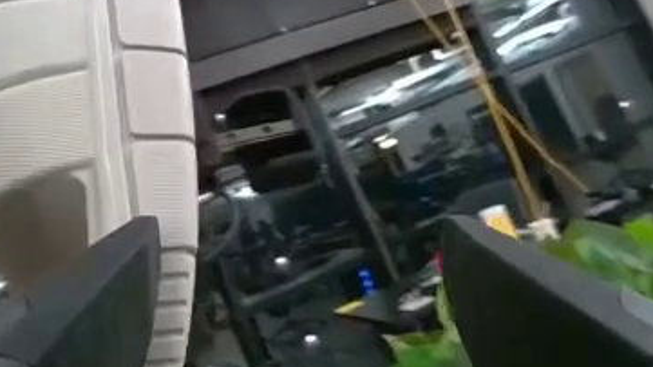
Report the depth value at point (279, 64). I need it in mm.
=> Point (279, 64) sits about 4072 mm away.
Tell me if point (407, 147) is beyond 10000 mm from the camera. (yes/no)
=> No.
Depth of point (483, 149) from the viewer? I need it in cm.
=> I'd say 433.4 cm.
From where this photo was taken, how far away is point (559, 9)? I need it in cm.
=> That's 467.1 cm.
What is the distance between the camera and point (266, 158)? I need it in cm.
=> 31.5 cm or so.
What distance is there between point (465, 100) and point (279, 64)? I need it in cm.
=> About 138.0 cm.
